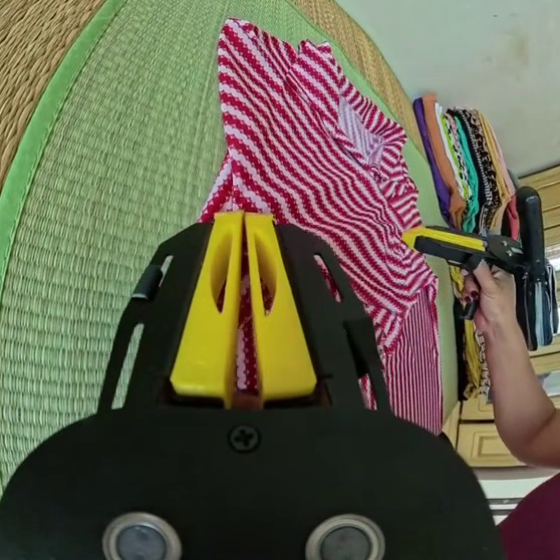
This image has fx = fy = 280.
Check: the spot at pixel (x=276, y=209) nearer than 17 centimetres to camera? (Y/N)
N
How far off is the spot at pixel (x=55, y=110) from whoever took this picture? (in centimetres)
13 centimetres
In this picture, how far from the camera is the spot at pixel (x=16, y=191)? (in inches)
5 inches
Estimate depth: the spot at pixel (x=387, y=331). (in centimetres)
45 centimetres
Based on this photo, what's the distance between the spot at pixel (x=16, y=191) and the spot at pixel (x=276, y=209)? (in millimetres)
236 millimetres
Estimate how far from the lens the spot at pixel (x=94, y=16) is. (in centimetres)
14 centimetres
